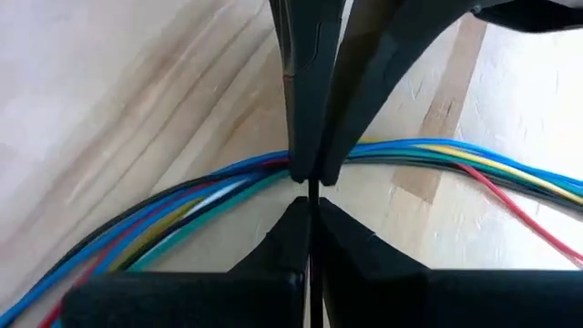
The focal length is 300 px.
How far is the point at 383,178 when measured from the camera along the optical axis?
0.117 m

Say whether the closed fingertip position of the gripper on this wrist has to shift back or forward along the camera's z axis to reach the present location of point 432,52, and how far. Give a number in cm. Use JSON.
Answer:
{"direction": "forward", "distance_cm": 3.3}

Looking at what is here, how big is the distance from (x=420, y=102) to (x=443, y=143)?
0.021m

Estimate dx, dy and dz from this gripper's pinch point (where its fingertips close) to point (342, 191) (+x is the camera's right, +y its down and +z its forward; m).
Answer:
(0.009, -0.008, 0.003)

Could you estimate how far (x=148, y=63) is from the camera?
121 mm

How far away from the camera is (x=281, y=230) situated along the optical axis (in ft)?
0.253

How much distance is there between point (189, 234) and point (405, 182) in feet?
0.277

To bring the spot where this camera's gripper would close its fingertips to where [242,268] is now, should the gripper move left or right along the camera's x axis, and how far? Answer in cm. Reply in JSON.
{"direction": "left", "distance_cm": 2.0}

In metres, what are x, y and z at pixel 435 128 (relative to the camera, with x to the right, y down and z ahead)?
(0.063, -0.016, 0.129)

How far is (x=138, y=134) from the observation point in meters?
0.111

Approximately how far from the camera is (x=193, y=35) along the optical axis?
0.128 metres

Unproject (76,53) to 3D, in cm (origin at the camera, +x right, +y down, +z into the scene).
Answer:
(-8.7, -4.5, 11.9)

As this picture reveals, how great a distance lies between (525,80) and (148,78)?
17.5 centimetres

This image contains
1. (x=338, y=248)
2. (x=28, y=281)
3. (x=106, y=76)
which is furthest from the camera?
(x=106, y=76)

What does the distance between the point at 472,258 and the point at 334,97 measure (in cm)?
8.4

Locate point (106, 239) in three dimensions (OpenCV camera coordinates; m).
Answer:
(-0.063, 0.025, 0.099)

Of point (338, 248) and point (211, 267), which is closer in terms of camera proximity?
point (338, 248)

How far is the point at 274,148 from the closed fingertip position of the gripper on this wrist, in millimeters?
31

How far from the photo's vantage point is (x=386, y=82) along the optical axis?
3.22 inches

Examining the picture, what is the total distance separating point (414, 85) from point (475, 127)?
0.033 m

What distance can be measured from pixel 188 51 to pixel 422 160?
0.359 feet

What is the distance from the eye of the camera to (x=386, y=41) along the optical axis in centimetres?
7.6

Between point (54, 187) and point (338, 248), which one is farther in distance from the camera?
point (54, 187)

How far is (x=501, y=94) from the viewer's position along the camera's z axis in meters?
0.140

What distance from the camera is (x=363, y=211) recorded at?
111 mm

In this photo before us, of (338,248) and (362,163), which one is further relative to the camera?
(362,163)

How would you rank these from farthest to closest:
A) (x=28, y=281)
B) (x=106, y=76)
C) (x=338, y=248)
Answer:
(x=106, y=76)
(x=28, y=281)
(x=338, y=248)
